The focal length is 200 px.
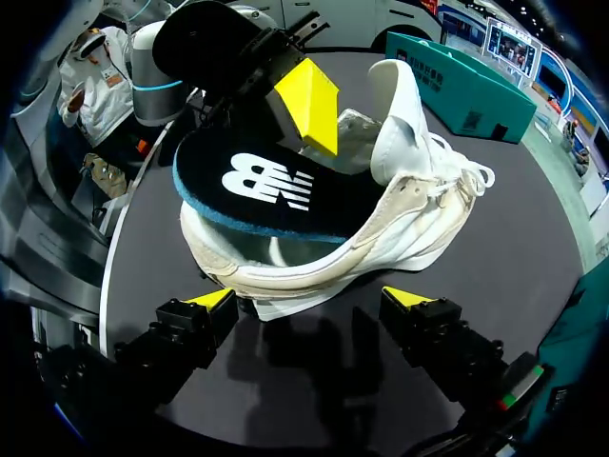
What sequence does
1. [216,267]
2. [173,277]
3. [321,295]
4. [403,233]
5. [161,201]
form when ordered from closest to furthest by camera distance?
1. [216,267]
2. [403,233]
3. [321,295]
4. [173,277]
5. [161,201]

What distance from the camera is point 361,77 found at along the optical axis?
16.81 inches

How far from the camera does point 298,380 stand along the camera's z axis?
133mm

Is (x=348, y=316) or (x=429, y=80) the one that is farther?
(x=429, y=80)

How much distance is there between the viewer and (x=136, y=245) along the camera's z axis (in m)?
0.22

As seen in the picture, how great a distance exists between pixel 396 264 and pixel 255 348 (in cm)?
14.4

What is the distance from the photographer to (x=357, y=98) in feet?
1.17

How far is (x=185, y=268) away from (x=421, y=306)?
228mm

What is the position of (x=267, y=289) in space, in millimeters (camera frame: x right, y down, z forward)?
(-23, 39, 105)

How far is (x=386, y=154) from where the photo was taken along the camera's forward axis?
78 millimetres

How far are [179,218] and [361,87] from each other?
1.503 feet

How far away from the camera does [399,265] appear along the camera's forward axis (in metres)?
0.15

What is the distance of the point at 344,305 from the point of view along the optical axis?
16.6cm

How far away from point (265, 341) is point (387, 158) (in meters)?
0.17

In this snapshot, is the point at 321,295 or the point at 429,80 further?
the point at 429,80

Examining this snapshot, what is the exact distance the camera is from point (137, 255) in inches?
8.18

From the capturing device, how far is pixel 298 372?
0.14 metres

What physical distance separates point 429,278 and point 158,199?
384 millimetres

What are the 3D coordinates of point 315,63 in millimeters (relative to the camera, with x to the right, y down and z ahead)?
(22, -515, 521)

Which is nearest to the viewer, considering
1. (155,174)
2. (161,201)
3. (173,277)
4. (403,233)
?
(403,233)

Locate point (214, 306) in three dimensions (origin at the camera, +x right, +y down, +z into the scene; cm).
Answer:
(-4.5, 4.1, 8.2)

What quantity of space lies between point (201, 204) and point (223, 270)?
0.04 m

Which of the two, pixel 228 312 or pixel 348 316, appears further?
pixel 348 316
